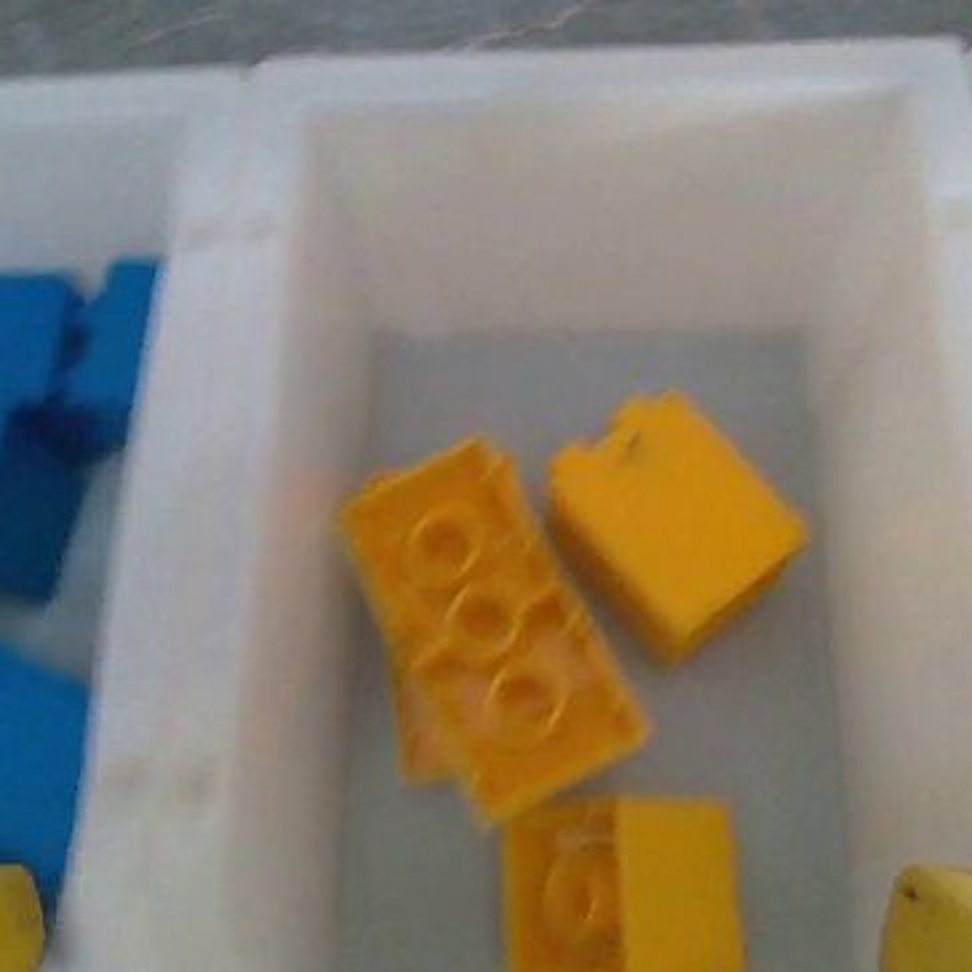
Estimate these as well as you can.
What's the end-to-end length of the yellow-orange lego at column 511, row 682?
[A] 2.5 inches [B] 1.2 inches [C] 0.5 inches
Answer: A
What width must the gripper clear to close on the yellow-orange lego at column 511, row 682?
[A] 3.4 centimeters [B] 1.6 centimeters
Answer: A
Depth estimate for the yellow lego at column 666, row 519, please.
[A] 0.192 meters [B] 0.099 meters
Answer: A
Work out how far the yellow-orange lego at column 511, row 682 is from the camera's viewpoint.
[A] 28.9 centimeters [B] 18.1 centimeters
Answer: B
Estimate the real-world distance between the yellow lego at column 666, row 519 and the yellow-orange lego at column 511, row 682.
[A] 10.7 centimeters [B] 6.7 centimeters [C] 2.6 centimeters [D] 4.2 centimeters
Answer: D
